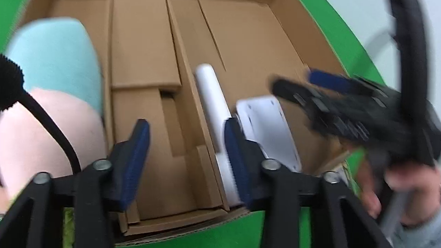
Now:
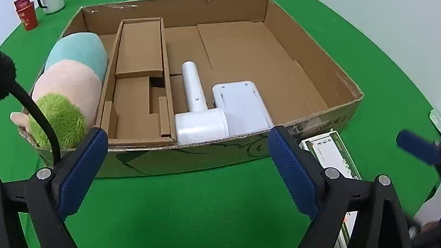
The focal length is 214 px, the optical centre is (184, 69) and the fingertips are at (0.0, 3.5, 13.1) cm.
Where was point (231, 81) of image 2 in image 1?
[253, 95]
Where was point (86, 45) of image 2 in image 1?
[70, 53]
